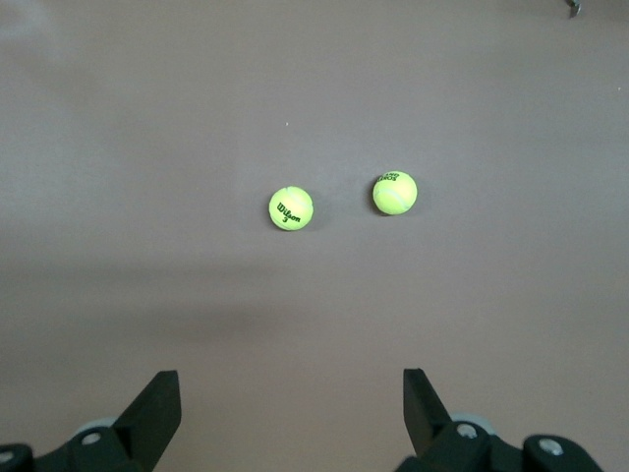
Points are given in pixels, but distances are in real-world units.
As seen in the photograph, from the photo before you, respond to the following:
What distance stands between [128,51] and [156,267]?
34.3 centimetres

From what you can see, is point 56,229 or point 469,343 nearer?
point 56,229

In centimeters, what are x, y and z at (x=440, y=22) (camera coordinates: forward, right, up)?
(61.6, 20.3, 35.2)

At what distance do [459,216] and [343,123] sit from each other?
24.9cm

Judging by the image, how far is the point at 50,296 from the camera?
23.91 inches

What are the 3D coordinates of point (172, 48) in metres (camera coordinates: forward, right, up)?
(0.594, -0.227, 0.298)

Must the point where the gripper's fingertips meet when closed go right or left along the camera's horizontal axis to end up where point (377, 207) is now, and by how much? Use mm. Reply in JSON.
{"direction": "right", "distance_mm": 112}

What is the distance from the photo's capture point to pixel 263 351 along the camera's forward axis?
634 millimetres

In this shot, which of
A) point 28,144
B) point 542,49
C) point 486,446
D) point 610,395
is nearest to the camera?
point 486,446

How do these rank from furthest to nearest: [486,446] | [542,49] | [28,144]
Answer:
1. [542,49]
2. [28,144]
3. [486,446]

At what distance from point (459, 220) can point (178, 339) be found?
0.509 m

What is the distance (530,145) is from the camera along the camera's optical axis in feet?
2.096

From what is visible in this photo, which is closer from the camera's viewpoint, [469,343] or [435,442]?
[435,442]

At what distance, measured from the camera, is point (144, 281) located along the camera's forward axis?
2.017 ft

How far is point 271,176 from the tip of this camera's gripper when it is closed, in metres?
0.485

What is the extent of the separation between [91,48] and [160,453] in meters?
0.659

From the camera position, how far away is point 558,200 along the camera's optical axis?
2.126 ft

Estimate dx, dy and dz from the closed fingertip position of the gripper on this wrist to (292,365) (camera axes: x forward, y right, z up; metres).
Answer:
(0.475, -0.030, -0.155)

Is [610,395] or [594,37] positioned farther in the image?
[610,395]

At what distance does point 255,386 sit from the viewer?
2.092 ft

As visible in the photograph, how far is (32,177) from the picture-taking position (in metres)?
0.593

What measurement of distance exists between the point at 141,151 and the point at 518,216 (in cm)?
63.4

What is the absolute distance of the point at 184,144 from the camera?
1.985ft

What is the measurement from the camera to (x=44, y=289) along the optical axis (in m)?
0.606

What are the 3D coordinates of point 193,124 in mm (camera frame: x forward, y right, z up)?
(604, -197, 180)

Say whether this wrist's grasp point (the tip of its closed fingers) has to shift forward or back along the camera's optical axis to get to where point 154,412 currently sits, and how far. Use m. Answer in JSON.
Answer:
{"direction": "back", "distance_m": 0.038}

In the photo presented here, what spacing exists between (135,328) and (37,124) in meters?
0.356
